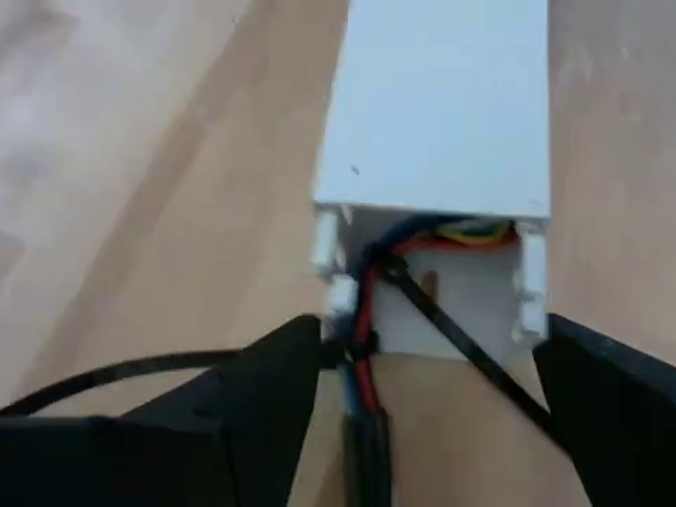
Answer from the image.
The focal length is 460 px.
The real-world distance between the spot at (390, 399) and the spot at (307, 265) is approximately 2.1 in.
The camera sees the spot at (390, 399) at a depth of 5.4 in.
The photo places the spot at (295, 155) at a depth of 7.1 in.
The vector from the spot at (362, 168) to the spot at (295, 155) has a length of 3.0 in.
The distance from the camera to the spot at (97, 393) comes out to 6.0 in.
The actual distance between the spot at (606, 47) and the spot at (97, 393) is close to 9.3 in.
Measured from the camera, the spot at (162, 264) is 6.7 in away.
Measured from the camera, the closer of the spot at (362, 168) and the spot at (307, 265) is the spot at (362, 168).
